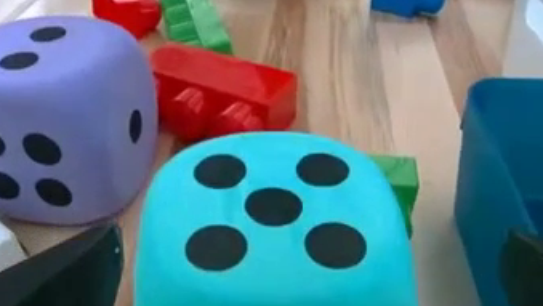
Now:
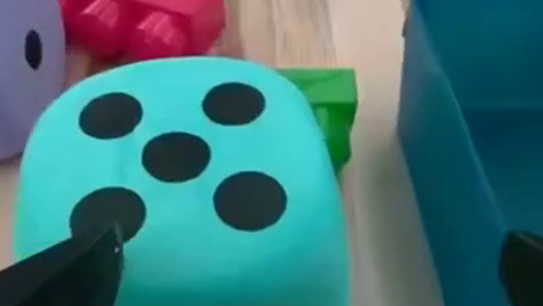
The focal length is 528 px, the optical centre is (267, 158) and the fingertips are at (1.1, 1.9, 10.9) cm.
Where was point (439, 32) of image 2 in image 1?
[495, 123]
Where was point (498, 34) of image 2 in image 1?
out of view
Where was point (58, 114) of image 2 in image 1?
[175, 168]
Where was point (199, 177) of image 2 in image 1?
[292, 223]
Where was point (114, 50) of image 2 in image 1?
[197, 133]
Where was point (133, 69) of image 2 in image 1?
[237, 138]
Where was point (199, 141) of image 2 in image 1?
[292, 195]
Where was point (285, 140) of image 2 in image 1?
[365, 200]
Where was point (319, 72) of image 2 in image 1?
[384, 157]
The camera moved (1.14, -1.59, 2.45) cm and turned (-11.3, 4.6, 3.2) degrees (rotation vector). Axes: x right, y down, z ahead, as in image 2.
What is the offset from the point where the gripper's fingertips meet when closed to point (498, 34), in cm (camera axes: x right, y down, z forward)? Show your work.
Match in image 1: out of view, so can't triangulate
Estimated depth ~ 22.7 cm
Right of the camera = (x - centre x) * depth / focal length = (498 - 267) * 22.7 / 528 = 9.9 cm
Down from the camera = (y - centre y) * depth / focal length = (34 - 158) * 22.7 / 528 = -5.3 cm
Offset = (right, down, depth) - fingertips = (9.9, -5.3, 22.7) - (1.1, 1.9, 10.9) = (8.8, -7.2, 11.8) cm
Would closing now pinch that exact spot? no
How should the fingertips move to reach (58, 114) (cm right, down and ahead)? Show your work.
Match in image 1: (175, 168)
Lens distortion: small
Without the rotation = (175, 168) rotated by (11.3, -4.6, -3.2) degrees = (127, 69)
Parallax in x = 127 - 58 = 69 px
Pixels from centre = 127 - 267 = -140 px
Depth = (focal length * move right - pixels from centre * move ahead) / parallax = (528 * 1.14 - (-140) * 2.45) / 69 = (601.92 - (-343)) / 69 = 944.92 / 69 = 13.7 cm
Right of the camera = (x - centre x) * depth / focal length = (58 - 267) * 13.7 / 528 = -5.4 cm
Down from the camera = (y - centre y) * depth / focal length = (114 - 158) * 13.7 / 528 = -1.1 cm
Offset = (right, down, depth) - fingertips = (-5.4, -1.1, 13.7) - (1.1, 1.9, 10.9) = (-6.5, -3.0, 2.8) cm
Would closing now pinch that exact spot? no
